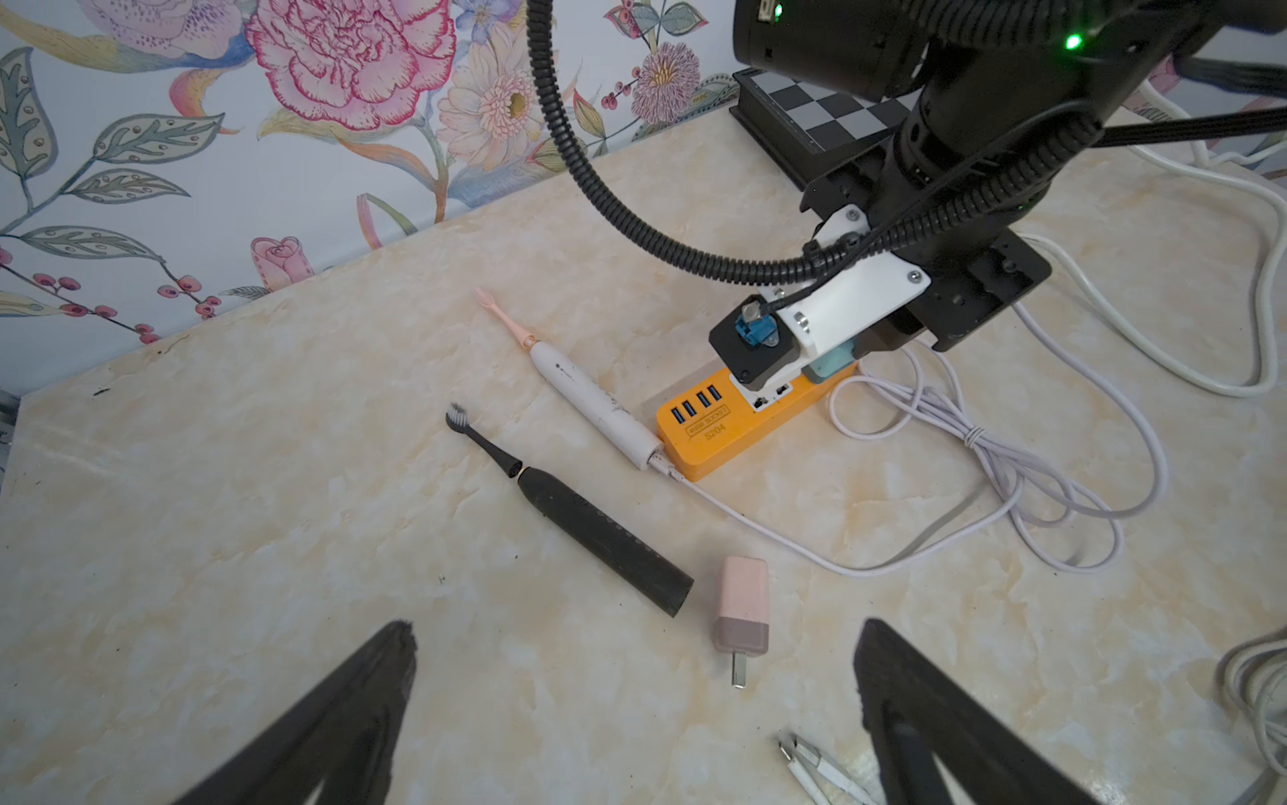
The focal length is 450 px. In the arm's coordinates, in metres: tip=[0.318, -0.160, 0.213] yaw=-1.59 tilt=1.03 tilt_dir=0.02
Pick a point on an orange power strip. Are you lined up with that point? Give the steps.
Orange power strip: at (712, 423)
Spot straight below the gripper: (662, 677)
Error right in the picture ≈ 0.039 m
Error up in the picture ≈ 0.139 m
Picture right, in the arm's axes = (cos(yaw), sin(yaw)) = (cos(-1.59), sin(-1.59)) = (-0.019, -1.000)
Picture up, in the arm's axes = (-sin(yaw), cos(yaw)) = (1.000, -0.019)
Move = error right · picture right + error up · picture up = 0.039 · (-0.019, -1.000) + 0.139 · (1.000, -0.019) = (0.138, -0.042) m
Target = tip + move = (0.318, -0.160) + (0.138, -0.042) = (0.456, -0.202) m
Distance to move = √(0.138² + (-0.042)²) = 0.144 m
Lined up (within 0.02 m)? 0.144 ≥ 0.02, so no
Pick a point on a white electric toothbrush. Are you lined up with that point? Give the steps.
White electric toothbrush: at (600, 409)
Spot straight below the gripper: (662, 677)
Error right in the picture ≈ -0.040 m
Error up in the picture ≈ 0.159 m
Picture right, in the arm's axes = (cos(yaw), sin(yaw)) = (cos(-1.59), sin(-1.59)) = (-0.019, -1.000)
Picture up, in the arm's axes = (-sin(yaw), cos(yaw)) = (1.000, -0.019)
Move = error right · picture right + error up · picture up = -0.040 · (-0.019, -1.000) + 0.159 · (1.000, -0.019) = (0.160, 0.037) m
Target = tip + move = (0.318, -0.160) + (0.160, 0.037) = (0.478, -0.123) m
Distance to move = √(0.160² + 0.037²) = 0.164 m
Lined up (within 0.02 m)? 0.164 ≥ 0.02, so no
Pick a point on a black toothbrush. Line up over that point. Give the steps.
Black toothbrush: at (641, 565)
Spot straight below the gripper: (662, 677)
Error right in the picture ≈ -0.011 m
Error up in the picture ≈ 0.055 m
Picture right, in the arm's axes = (cos(yaw), sin(yaw)) = (cos(-1.59), sin(-1.59)) = (-0.019, -1.000)
Picture up, in the arm's axes = (-sin(yaw), cos(yaw)) = (1.000, -0.019)
Move = error right · picture right + error up · picture up = -0.011 · (-0.019, -1.000) + 0.055 · (1.000, -0.019) = (0.055, 0.010) m
Target = tip + move = (0.318, -0.160) + (0.055, 0.010) = (0.373, -0.150) m
Distance to move = √(0.055² + 0.010²) = 0.056 m
Lined up to begin with (within 0.02 m)? 0.056 ≥ 0.02, so no
